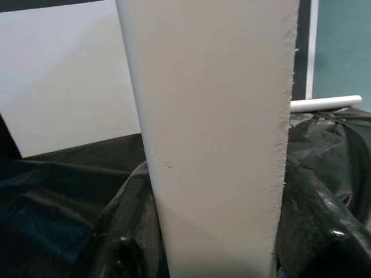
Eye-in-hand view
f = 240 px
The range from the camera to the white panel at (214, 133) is 6.0 centimetres.
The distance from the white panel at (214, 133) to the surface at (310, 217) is 3.2 centimetres.
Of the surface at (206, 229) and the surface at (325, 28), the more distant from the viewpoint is the surface at (325, 28).
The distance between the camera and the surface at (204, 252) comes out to 7.4 centimetres.
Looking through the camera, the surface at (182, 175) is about 6.4 centimetres away.
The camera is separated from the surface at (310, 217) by 5.9 centimetres.
